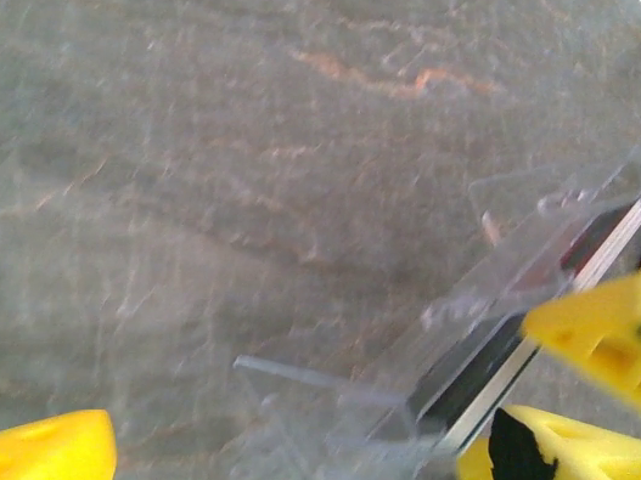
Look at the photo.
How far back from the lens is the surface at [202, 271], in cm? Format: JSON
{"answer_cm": 20.3}
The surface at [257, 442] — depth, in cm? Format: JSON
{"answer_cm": 21.1}
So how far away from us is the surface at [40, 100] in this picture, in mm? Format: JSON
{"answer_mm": 170}
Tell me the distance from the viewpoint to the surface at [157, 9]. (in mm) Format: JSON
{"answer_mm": 201}
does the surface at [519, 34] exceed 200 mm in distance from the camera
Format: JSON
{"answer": true}
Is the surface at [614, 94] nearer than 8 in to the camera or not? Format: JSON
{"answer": false}
